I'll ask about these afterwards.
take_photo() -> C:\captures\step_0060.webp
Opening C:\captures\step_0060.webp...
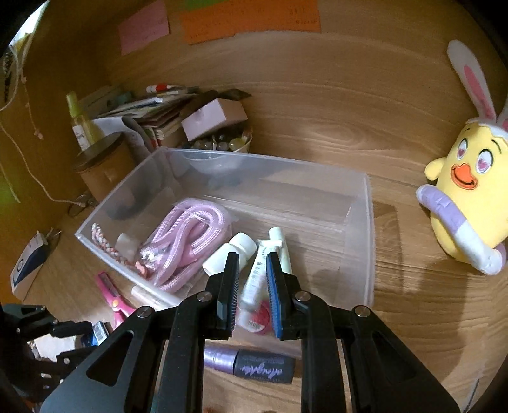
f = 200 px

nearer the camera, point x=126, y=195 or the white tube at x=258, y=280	the white tube at x=258, y=280
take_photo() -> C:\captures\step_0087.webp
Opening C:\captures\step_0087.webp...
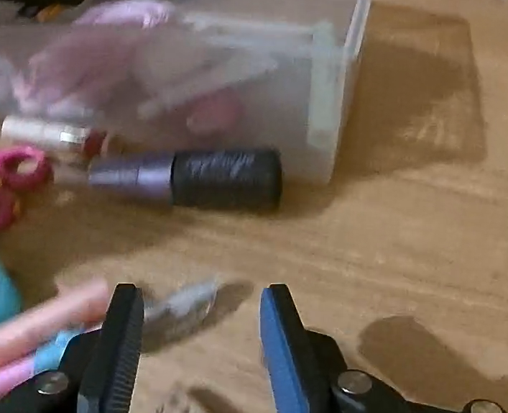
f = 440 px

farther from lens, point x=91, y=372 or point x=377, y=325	point x=377, y=325
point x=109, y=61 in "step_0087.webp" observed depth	7in
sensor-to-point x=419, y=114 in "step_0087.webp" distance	9in
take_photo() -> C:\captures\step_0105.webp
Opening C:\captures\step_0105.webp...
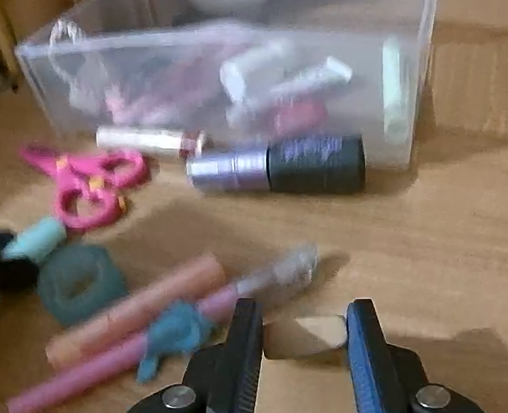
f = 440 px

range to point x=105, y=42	9in
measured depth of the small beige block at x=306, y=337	5in
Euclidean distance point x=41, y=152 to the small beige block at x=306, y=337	10in
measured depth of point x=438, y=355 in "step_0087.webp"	6in
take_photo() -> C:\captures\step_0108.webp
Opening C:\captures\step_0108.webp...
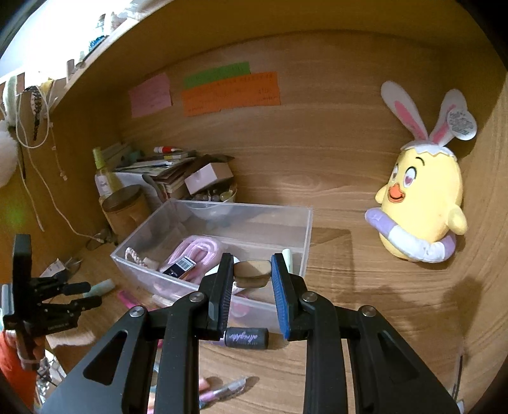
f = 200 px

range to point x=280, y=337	7in
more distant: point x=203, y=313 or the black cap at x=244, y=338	the black cap at x=244, y=338
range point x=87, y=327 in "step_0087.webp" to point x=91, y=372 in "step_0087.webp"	3in
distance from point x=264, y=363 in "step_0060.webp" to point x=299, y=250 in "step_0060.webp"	5in
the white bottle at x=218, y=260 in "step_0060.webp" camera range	6in
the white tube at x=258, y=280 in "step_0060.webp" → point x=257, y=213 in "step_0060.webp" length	4in
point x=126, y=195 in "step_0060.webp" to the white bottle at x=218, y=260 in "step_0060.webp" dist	5in
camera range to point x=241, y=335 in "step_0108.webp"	7in
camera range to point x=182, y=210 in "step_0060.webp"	9in
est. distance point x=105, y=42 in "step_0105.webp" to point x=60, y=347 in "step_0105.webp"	6in
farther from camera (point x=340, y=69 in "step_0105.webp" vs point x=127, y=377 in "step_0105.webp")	point x=340, y=69 in "step_0105.webp"
